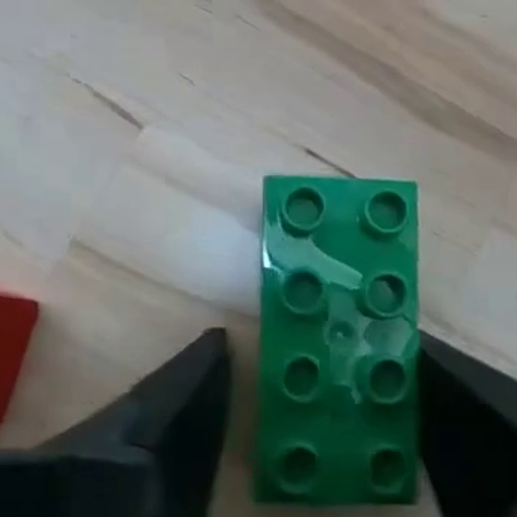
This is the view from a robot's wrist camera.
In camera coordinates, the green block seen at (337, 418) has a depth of 8.6 centimetres.
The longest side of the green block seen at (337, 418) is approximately 5.8 centimetres.
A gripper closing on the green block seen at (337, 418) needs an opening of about 3.0 centimetres.
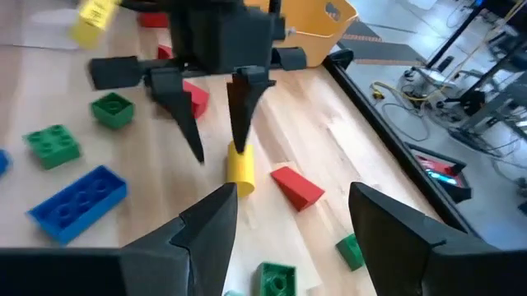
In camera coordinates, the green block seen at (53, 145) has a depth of 24.5 centimetres.
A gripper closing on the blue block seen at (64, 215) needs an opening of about 3.6 centimetres.
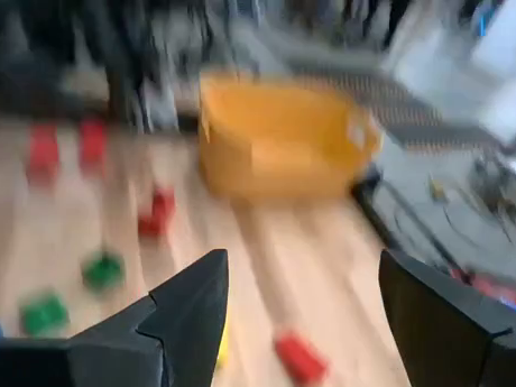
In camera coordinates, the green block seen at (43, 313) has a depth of 32.9 centimetres.
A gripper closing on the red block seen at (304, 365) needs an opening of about 3.2 centimetres.
